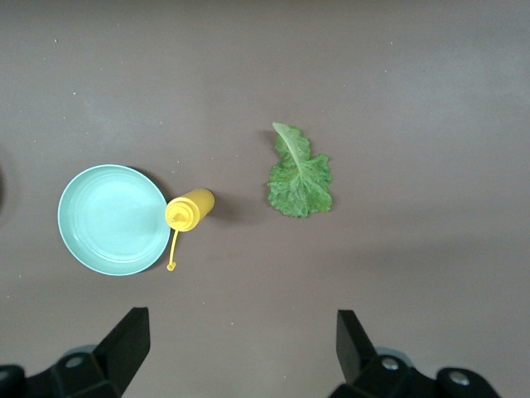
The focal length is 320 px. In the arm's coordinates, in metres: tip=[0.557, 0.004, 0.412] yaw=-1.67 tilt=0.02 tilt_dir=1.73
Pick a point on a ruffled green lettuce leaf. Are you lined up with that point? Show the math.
Ruffled green lettuce leaf: at (300, 178)
Going straight down, the gripper lands at: (263, 205)
Offset right in the image ≈ 0.063 m
Offset up in the image ≈ 0.050 m
Image right, in the arm's axes = (cos(yaw), sin(yaw)) = (cos(-1.67), sin(-1.67)) = (-0.099, -0.995)
Image up, in the arm's axes = (-sin(yaw), cos(yaw)) = (0.995, -0.099)
Move = offset right × image right + offset up × image up = 0.063 × (-0.099, -0.995) + 0.050 × (0.995, -0.099) = (0.044, -0.068) m
Goal = tip + move = (0.557, 0.004) + (0.044, -0.068) = (0.601, -0.064) m
Distance to move = √(0.044² + (-0.068)²) = 0.081 m
Lined up (within 0.02 m)? 0.081 ≥ 0.02, so no
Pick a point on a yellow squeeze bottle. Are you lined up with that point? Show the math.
Yellow squeeze bottle: at (190, 209)
Going straight down, the gripper lands at: (263, 205)
Offset right in the image ≈ -0.092 m
Offset up in the image ≈ 0.017 m
Image right, in the arm's axes = (cos(yaw), sin(yaw)) = (cos(-1.67), sin(-1.67)) = (-0.099, -0.995)
Image up, in the arm's axes = (-sin(yaw), cos(yaw)) = (0.995, -0.099)
Move = offset right × image right + offset up × image up = -0.092 × (-0.099, -0.995) + 0.017 × (0.995, -0.099) = (0.026, 0.090) m
Goal = tip + move = (0.557, 0.004) + (0.026, 0.090) = (0.583, 0.094) m
Distance to move = √(0.026² + 0.090²) = 0.094 m
Lined up (within 0.02 m)? 0.094 ≥ 0.02, so no
